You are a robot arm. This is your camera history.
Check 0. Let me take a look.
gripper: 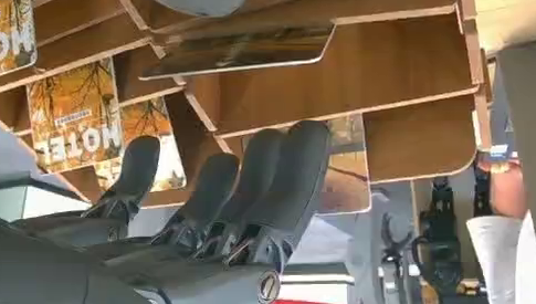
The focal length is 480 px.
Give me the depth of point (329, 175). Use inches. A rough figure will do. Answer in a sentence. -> Its depth is about 8 inches.
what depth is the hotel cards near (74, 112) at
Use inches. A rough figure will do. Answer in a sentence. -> It's 8 inches away.
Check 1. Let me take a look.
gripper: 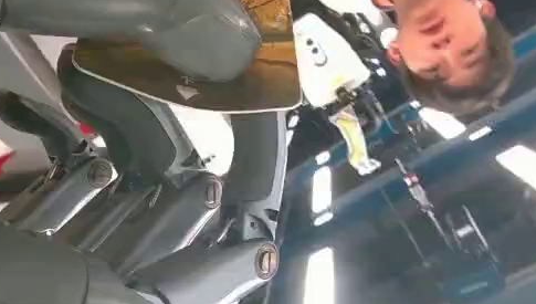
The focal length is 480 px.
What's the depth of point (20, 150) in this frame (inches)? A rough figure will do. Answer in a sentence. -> It's 53 inches away.
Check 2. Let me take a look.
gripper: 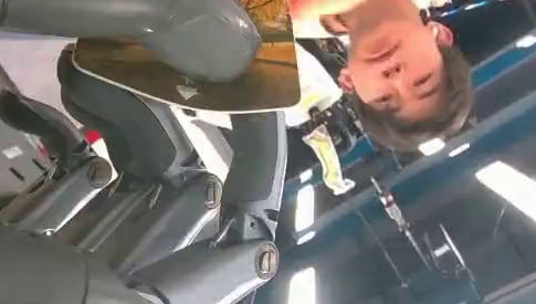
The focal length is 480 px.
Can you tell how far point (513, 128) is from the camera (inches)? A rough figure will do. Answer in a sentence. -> I'd say 146 inches.
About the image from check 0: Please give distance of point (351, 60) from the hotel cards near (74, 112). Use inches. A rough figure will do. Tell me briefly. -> About 5 inches.
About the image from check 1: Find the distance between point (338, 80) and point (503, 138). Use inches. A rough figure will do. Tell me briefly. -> Looks like 89 inches.
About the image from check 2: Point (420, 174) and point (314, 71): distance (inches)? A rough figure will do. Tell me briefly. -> Best guess: 84 inches.
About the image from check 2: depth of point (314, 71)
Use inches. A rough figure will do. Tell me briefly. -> Around 81 inches.
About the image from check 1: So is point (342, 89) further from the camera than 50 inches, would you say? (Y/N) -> Y
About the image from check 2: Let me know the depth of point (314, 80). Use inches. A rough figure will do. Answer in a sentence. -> I'd say 81 inches.
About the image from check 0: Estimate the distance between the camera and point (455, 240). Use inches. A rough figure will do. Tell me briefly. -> Maybe 81 inches.
